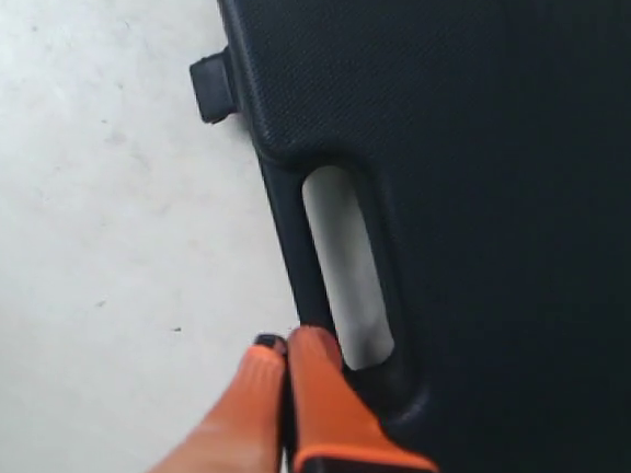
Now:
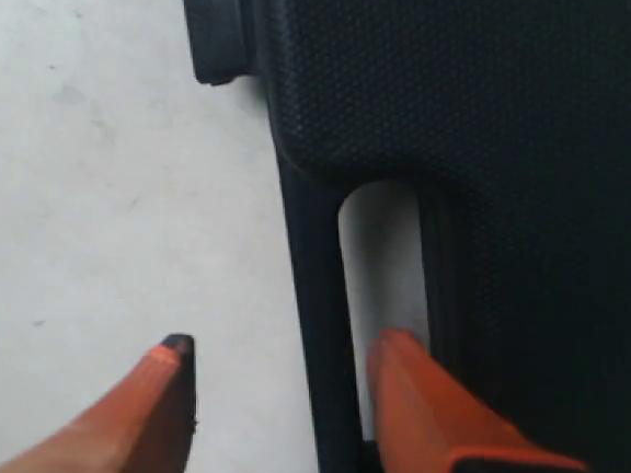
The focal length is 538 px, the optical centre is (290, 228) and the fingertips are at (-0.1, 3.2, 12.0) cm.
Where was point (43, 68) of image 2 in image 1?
[97, 122]
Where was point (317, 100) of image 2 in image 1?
[276, 114]
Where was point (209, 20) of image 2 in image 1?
[208, 82]
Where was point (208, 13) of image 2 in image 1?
[207, 79]
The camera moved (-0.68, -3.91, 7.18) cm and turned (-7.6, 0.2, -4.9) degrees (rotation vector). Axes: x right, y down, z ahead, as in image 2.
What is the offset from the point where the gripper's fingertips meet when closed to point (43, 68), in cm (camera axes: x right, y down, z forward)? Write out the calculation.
Same point in image 1: (97, 122)
Lens distortion: small
Corrected for the turn = (97, 122) rotated by (7.6, -0.2, 4.9) degrees = (101, 28)
Parallax in x = 101 − 43 = 58 px
Pixels from centre = 101 − 290 = -189 px
Depth = (focal length × move right − pixels from centre × move ahead) ÷ parallax = (538 × (-0.68) − (-189) × 7.18) ÷ 58 = (-365.84 − (-1357.02)) ÷ 58 = 991.18 ÷ 58 = 17.1 cm
Right of the camera ≈ -7.7 cm
Down from the camera ≈ -5.0 cm
Offset = (right, down, depth) − fingertips = (-7.7, -5.0, 17.1) − (-0.1, 3.2, 12.0) = (-7.6, -8.2, 5.1) cm
Between the fingers? no
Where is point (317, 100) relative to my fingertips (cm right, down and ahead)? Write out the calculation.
Same point in image 1: (276, 114)
Lens distortion: small
Corrected for the turn = (276, 114) rotated by (7.6, -0.2, 4.9) degrees = (287, 36)
Parallax in y = 36 − 100 = -64 px
Pixels from centre = 36 − 228 = -192 px
Depth = (focal length × move down − pixels from centre × move ahead) ÷ parallax = (538 × (-3.91) − (-192) × 7.18) ÷ (-64) = (-2103.58 − (-1378.56)) ÷ (-64) = -725.02 ÷ (-64) = 11.3 cm
Right of the camera = (x − centre x) × depth ÷ focal length = (317 − 290) × 11.3 ÷ 538 = 0.6 cm
Down from the camera = (y − centre y) × depth ÷ focal length = (100 − 228) × 11.3 ÷ 538 = -2.7 cm
Offset = (right, down, depth) − fingertips = (0.6, -2.7, 11.3) − (-0.1, 3.2, 12.0) = (0.7, -5.9, -0.7) cm
Between the fingers? no
